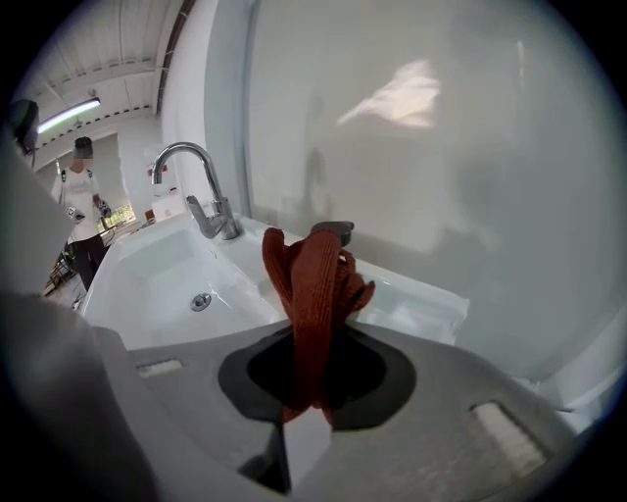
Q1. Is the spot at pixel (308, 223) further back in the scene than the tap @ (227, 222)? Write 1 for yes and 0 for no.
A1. 1

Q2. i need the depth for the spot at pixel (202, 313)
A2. about 325mm

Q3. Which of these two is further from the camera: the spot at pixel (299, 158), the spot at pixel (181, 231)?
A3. the spot at pixel (181, 231)

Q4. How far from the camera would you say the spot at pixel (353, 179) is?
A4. about 331mm

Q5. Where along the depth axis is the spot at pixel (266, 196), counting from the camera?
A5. about 554mm

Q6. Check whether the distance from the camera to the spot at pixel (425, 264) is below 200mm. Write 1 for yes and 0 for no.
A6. 0

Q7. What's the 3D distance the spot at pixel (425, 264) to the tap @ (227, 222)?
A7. about 503mm

